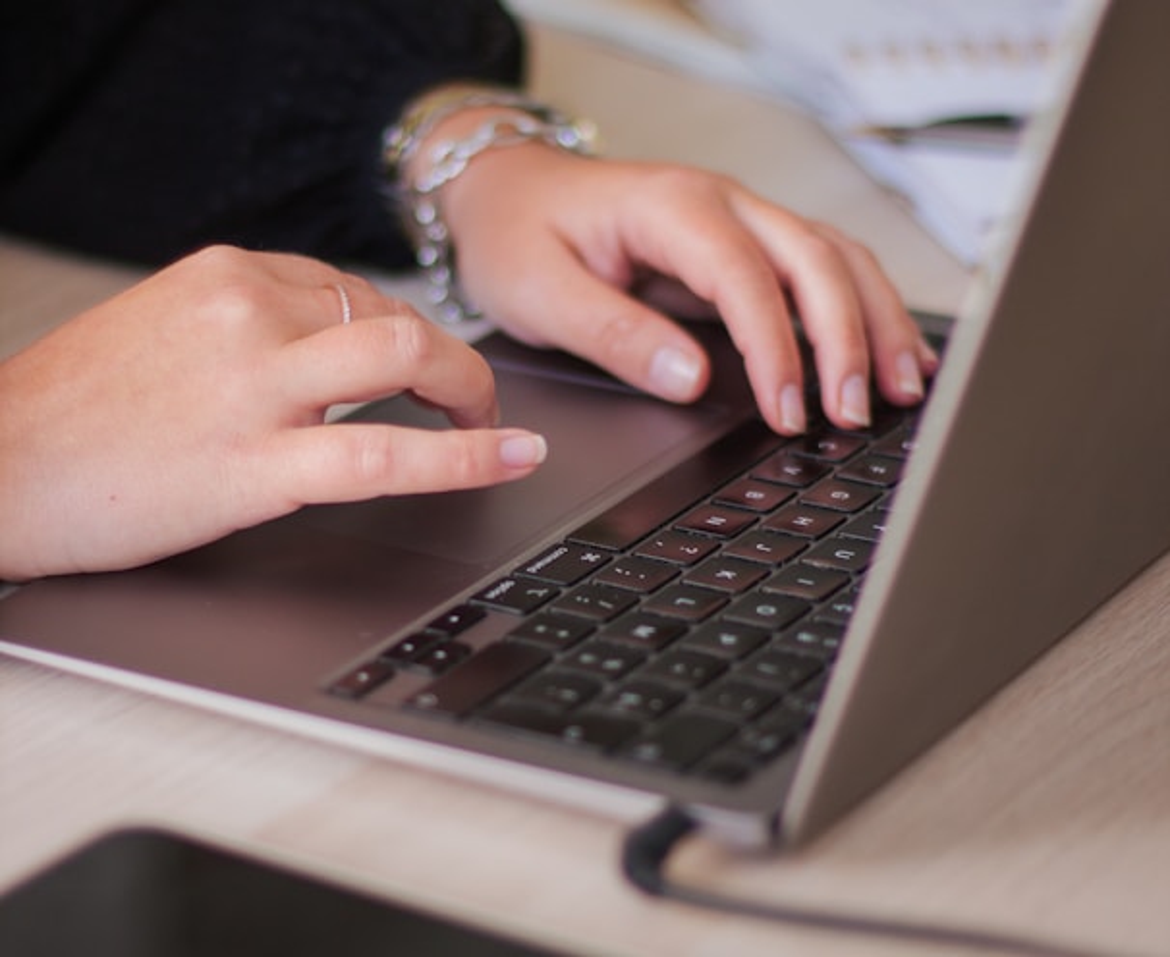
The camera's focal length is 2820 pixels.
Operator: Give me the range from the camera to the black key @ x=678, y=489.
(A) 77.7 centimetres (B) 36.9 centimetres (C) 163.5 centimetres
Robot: (A)
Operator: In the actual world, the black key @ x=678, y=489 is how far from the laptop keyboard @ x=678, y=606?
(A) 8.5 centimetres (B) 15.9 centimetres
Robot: (A)
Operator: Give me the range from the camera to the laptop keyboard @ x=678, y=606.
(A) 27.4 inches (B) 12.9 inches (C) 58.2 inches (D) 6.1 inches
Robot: (A)
